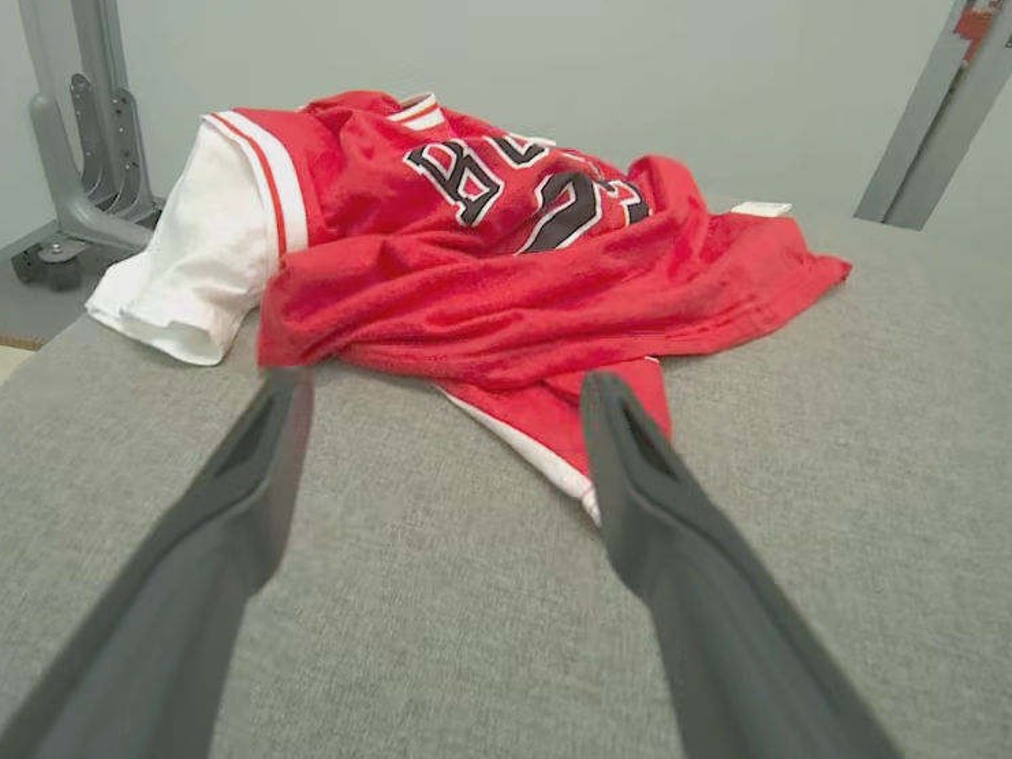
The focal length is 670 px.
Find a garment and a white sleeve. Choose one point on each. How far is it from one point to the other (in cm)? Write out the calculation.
Garment: pixel (488, 265), depth ≈ 28.8 cm
White sleeve: pixel (179, 292), depth ≈ 28.8 cm
Offset across the image ≈ 13.4 cm
Depth offset = 28.8 - 28.8 = 0.0 cm
Distance = √(offset across the image² + depth offset²) = √(13.4² + 0.0²) = 13.4 cm
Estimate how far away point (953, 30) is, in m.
0.64
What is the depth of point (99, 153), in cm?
96.8
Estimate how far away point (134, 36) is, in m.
0.90
